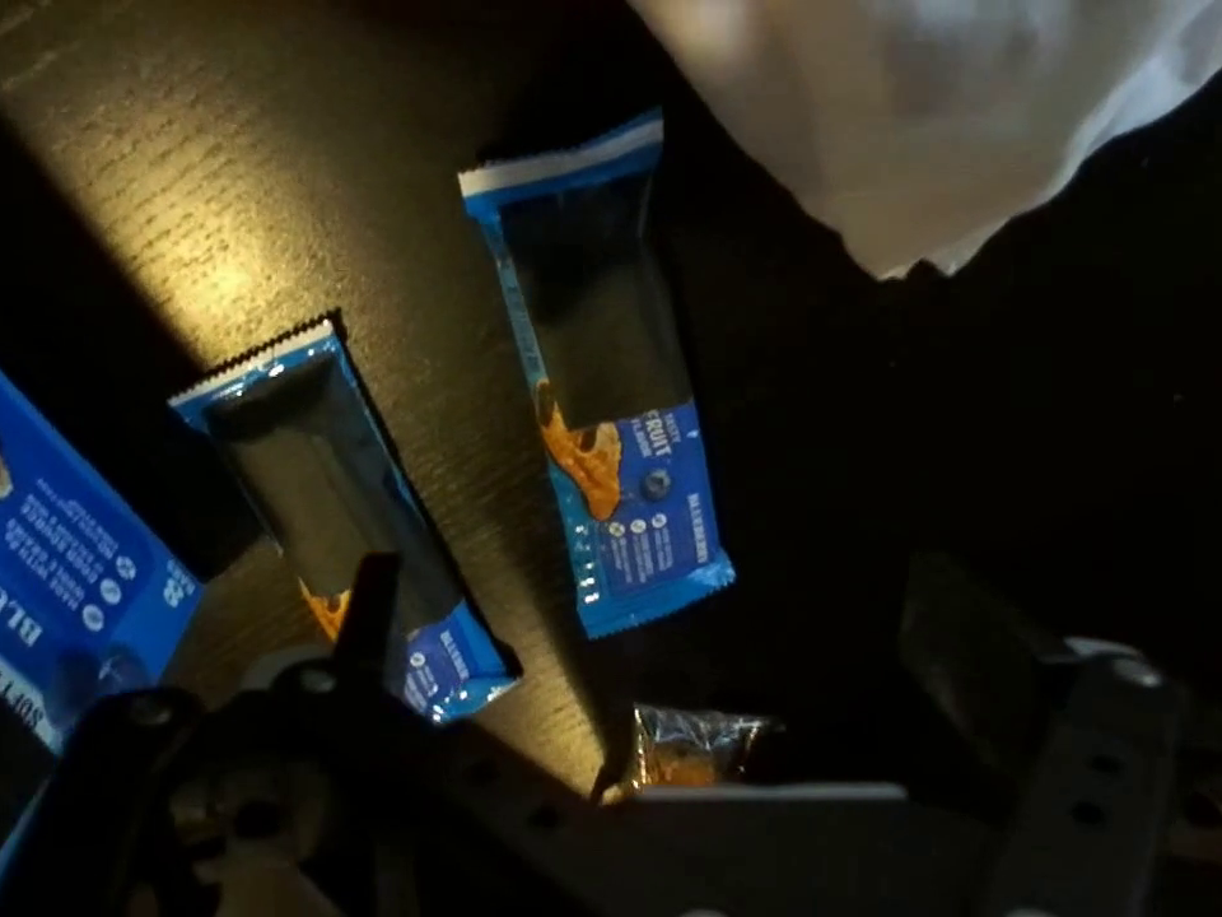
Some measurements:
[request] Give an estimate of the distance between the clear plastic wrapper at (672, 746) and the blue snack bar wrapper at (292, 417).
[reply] 0.167 m.
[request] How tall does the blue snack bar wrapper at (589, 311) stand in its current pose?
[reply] 0.015 m.
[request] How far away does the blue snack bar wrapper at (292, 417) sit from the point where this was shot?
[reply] 0.263 m.
